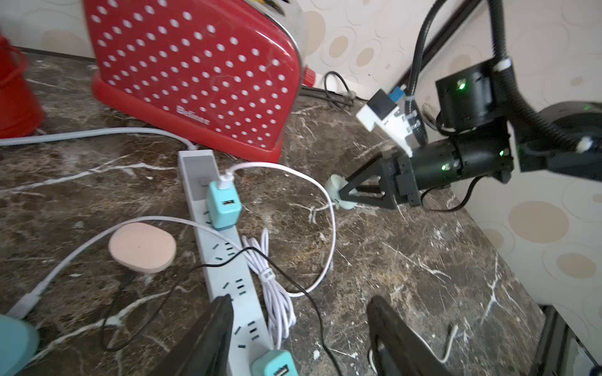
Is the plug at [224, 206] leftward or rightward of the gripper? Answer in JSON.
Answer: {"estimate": "left"}
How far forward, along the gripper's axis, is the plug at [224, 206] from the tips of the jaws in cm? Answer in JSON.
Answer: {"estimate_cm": 12.8}
